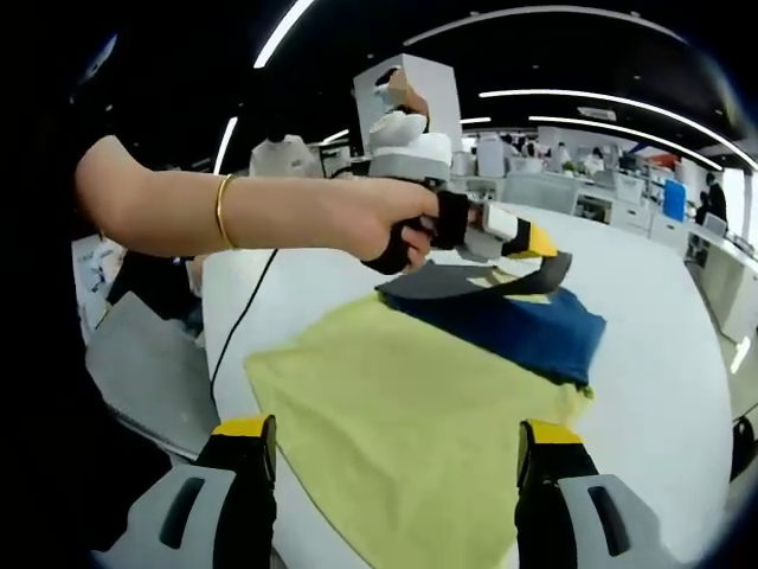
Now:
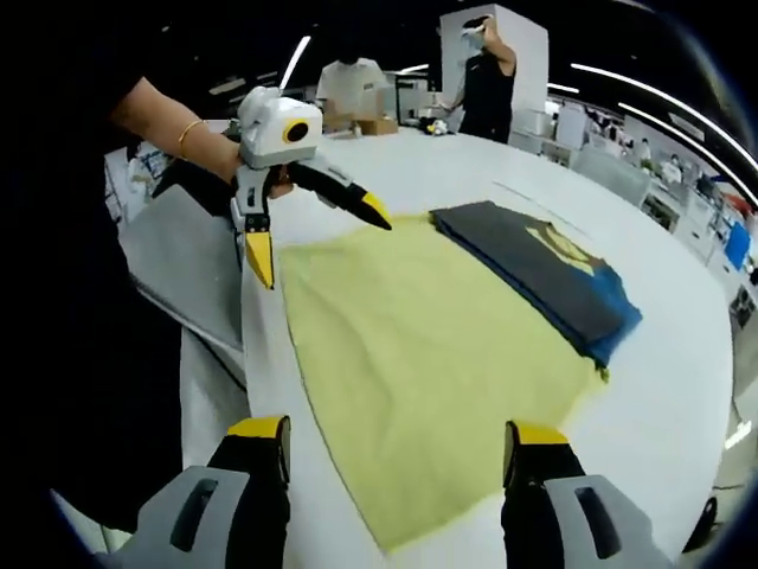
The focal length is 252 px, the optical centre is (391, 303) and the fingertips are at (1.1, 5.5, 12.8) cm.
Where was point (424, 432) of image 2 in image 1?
[431, 501]
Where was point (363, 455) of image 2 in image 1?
[381, 538]
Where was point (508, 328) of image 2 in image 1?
[482, 385]
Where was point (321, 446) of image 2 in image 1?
[340, 542]
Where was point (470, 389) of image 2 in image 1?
[461, 450]
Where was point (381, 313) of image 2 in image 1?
[358, 405]
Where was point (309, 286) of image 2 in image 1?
[282, 391]
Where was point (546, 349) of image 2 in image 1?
[522, 390]
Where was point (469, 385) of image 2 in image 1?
[460, 449]
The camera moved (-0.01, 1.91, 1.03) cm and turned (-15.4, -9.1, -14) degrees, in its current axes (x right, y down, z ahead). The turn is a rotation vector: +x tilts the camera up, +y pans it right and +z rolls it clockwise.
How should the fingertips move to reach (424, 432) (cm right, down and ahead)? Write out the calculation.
In image 1: (431, 501)
Lens distortion: too large to triangulate
Estimated depth: about 16.6 cm
Right of the camera: about 2.4 cm
Down from the camera: about 9.4 cm
Offset = (right, down, depth) - fingertips = (2.4, 9.4, 16.6) - (1.1, 5.5, 12.8) = (1.3, 3.9, 3.8) cm
Between the fingers? no
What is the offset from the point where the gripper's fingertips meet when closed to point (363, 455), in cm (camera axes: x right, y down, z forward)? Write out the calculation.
In image 1: (381, 538)
Lens distortion: too large to triangulate
Estimated depth: about 15.5 cm
Right of the camera: about -2.1 cm
Down from the camera: about 10.8 cm
Offset = (right, down, depth) - fingertips = (-2.1, 10.8, 15.5) - (1.1, 5.5, 12.8) = (-3.2, 5.3, 2.7) cm
Between the fingers? no
